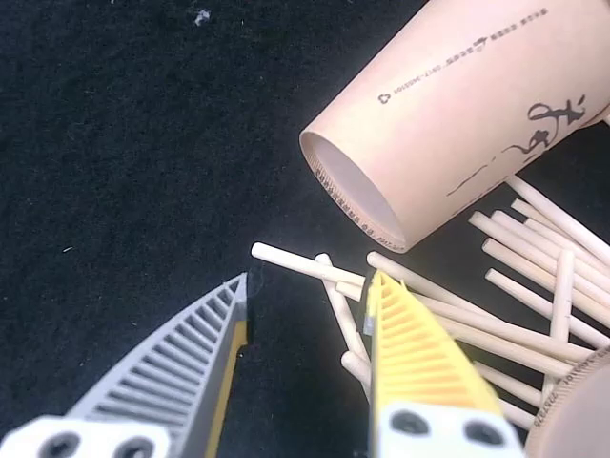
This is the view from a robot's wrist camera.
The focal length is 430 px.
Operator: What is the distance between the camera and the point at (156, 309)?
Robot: 164 mm.
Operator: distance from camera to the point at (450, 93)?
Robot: 125 mm.
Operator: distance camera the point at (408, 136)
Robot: 125 mm.
